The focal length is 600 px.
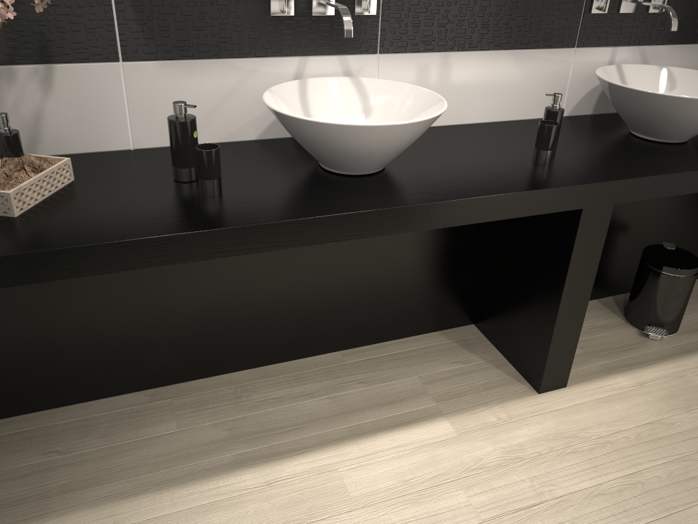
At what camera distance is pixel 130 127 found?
195 centimetres

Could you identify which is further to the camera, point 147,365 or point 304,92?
point 147,365

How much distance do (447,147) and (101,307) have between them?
50.7 inches

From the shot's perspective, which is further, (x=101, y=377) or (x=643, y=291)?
(x=643, y=291)

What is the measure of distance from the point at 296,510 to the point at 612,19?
85.1 inches

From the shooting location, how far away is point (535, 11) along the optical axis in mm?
2276

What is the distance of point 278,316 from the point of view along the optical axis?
226 cm

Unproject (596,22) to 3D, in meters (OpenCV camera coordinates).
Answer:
(0.98, -0.87, 2.39)

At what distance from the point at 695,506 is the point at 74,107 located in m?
2.26

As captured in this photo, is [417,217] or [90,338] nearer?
[417,217]

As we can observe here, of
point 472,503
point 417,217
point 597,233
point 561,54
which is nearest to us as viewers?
point 417,217

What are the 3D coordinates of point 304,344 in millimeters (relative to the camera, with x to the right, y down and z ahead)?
(-175, 401, 2362)

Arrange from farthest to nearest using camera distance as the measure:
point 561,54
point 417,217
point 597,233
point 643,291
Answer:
1. point 643,291
2. point 561,54
3. point 597,233
4. point 417,217

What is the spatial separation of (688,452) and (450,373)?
32.8 inches

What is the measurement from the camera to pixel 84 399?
2.12 m

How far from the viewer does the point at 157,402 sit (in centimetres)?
214

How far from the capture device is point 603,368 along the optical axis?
2.41 metres

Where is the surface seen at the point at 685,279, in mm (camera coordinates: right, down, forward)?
(1381, 153, 2479)

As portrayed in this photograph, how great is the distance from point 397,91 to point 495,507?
4.42ft

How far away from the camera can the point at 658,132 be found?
2.22m

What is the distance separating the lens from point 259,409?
213 cm

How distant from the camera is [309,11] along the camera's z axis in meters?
1.98

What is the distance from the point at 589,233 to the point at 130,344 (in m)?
1.59
